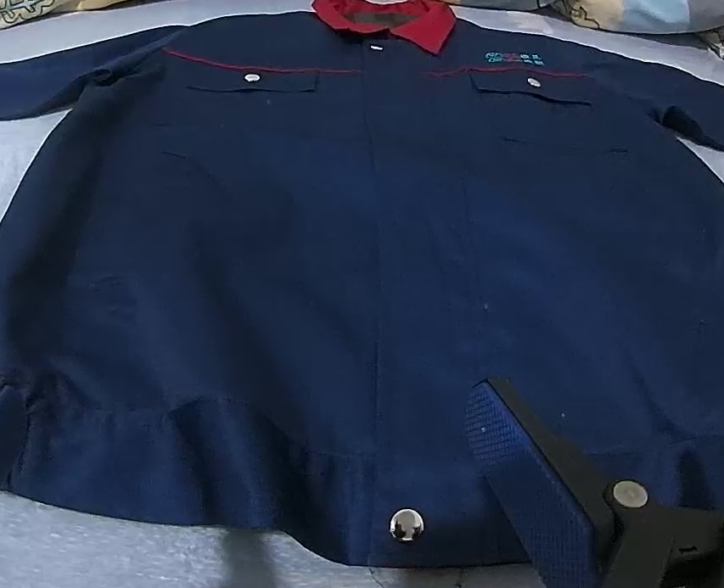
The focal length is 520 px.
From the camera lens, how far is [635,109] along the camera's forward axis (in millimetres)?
429

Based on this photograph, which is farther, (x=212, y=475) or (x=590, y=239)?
(x=590, y=239)

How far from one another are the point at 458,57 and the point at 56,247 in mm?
429

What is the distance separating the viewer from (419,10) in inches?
23.59

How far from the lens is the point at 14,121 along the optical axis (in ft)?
1.270

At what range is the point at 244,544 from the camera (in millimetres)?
189

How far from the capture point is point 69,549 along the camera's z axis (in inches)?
6.79

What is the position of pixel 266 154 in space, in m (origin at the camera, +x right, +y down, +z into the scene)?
(-0.064, -0.096, 0.346)

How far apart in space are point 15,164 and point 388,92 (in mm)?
320

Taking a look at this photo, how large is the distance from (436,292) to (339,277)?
0.052 meters

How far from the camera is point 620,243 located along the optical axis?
0.307m

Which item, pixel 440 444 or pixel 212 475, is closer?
pixel 212 475

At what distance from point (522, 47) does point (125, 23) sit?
1.668 feet

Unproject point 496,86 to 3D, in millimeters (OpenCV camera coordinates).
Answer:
(130, -183, 443)

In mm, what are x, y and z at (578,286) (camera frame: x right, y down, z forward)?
(125, -1, 281)

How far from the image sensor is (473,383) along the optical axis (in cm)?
24.3

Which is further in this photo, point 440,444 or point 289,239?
point 289,239

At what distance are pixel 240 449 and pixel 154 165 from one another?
228 mm

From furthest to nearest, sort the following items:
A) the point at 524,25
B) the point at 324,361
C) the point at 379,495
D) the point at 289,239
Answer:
1. the point at 524,25
2. the point at 289,239
3. the point at 324,361
4. the point at 379,495

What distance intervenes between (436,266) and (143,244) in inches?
6.45

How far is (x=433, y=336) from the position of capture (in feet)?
0.843

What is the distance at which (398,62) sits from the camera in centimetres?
47.9

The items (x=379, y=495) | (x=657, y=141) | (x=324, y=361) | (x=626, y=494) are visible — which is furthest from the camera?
(x=657, y=141)
